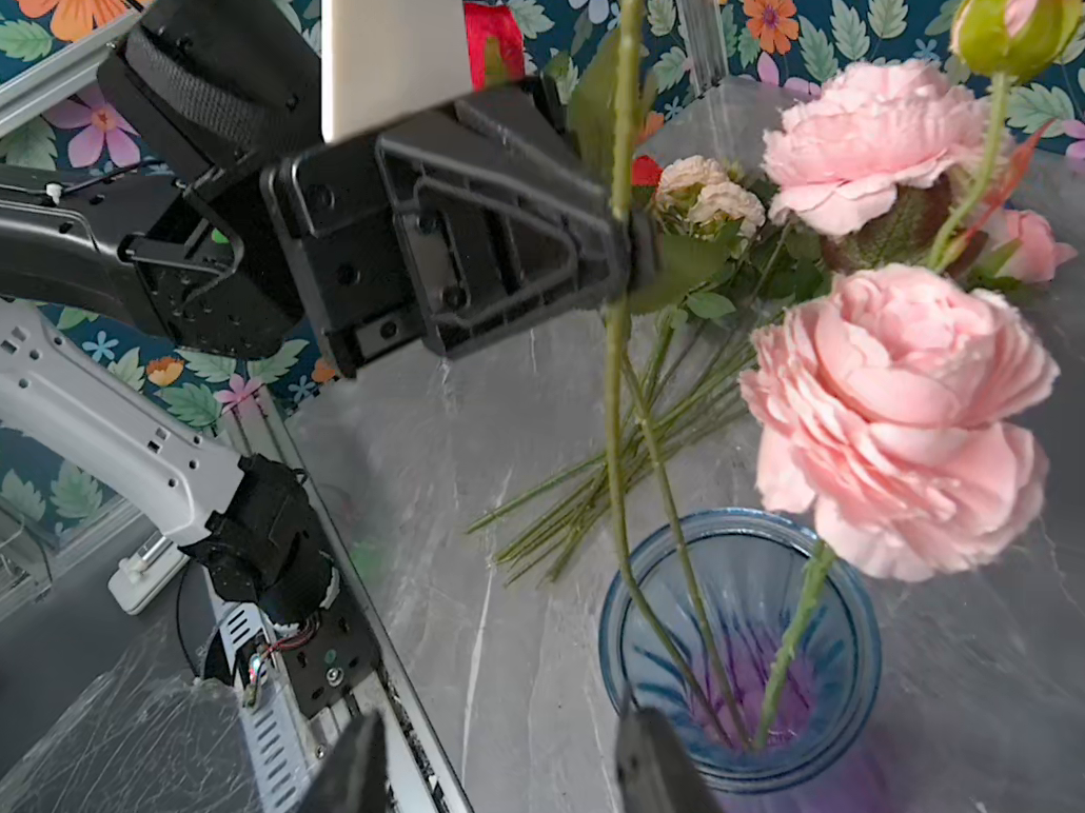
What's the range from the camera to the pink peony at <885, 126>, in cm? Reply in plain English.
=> The pink peony at <885, 126> appears at a camera distance of 20.9 cm.
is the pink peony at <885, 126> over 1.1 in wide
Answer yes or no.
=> yes
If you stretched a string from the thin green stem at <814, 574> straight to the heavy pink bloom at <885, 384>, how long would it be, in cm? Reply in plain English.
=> From the thin green stem at <814, 574> to the heavy pink bloom at <885, 384> it is 11.1 cm.
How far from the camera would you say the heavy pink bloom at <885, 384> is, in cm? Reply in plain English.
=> Looking through the camera, the heavy pink bloom at <885, 384> is about 16.7 cm away.
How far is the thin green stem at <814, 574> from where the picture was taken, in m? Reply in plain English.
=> Relative to the camera, the thin green stem at <814, 574> sits at a depth of 0.252 m.
